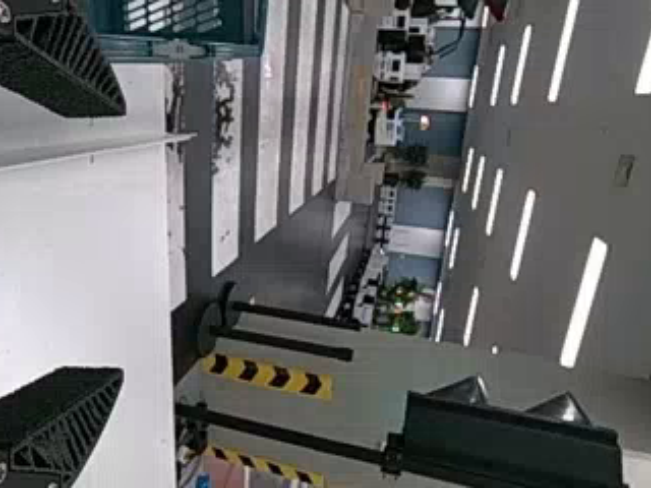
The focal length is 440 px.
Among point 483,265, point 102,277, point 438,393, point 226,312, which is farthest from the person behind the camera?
point 483,265

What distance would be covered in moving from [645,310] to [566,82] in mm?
3354

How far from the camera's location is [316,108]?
184.16 inches

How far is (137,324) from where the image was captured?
0.549 metres

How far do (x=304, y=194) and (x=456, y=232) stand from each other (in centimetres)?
882.9

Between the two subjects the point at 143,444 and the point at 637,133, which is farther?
the point at 637,133

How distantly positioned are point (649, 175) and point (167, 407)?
3.689 metres

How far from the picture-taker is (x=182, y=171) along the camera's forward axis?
2.075m

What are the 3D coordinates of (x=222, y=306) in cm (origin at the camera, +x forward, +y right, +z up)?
(283.0, -67.3, -40.4)

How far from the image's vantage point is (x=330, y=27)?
4787 mm

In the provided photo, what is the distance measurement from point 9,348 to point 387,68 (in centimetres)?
908.6

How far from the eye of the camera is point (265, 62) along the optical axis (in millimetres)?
2992

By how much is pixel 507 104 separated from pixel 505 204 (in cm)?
225.2

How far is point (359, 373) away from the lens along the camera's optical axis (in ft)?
8.785

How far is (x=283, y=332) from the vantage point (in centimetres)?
316.9

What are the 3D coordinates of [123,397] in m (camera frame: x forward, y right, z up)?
(0.539, -0.257, -0.195)

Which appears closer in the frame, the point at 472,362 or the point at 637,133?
the point at 472,362

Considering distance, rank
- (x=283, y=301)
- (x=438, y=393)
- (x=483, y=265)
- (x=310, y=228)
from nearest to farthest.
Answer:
1. (x=438, y=393)
2. (x=283, y=301)
3. (x=310, y=228)
4. (x=483, y=265)

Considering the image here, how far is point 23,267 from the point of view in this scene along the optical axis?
1.189 ft

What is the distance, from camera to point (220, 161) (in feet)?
8.202

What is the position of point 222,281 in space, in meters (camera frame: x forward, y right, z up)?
(2.797, -0.665, -0.242)

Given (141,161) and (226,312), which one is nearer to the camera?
(141,161)

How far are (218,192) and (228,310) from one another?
821mm
